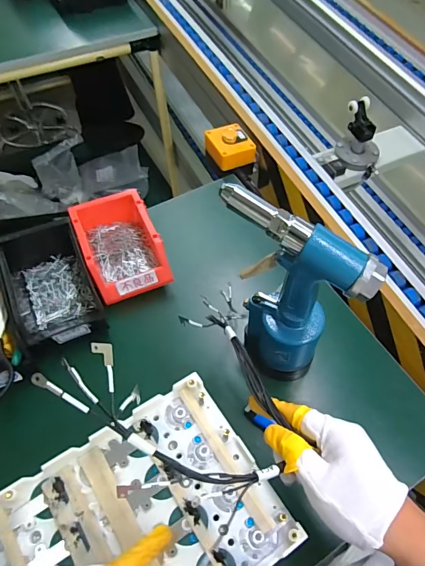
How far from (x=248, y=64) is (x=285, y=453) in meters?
1.889

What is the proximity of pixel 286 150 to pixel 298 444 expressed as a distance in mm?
657

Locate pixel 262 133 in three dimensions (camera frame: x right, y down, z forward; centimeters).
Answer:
(10.7, -29.3, 80.3)

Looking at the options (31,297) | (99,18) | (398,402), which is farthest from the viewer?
(99,18)

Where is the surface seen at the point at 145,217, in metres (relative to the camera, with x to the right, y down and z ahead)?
(-0.097, -0.095, 0.613)

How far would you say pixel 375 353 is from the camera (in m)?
0.553

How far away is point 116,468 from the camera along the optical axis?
0.329 m

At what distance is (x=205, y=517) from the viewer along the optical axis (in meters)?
0.303

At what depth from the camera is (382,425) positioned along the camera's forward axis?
52.4 centimetres

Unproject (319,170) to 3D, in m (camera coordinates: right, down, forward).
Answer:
(0.224, -0.227, 0.801)

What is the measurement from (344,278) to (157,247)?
0.327 m

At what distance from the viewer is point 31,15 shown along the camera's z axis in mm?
1298

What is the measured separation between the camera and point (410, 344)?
0.542 meters

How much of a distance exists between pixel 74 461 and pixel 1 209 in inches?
58.01

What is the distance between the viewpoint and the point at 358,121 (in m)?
0.887

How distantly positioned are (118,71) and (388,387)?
1.683m

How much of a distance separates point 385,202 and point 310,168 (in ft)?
2.157

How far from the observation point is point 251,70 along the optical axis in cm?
179.2

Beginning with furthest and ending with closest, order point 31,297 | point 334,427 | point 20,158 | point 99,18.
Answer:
point 20,158 > point 99,18 > point 31,297 > point 334,427

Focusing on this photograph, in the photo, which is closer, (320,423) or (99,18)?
(320,423)

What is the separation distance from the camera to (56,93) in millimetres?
2054

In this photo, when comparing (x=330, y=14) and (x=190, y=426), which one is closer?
(x=190, y=426)

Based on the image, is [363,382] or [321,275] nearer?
[321,275]
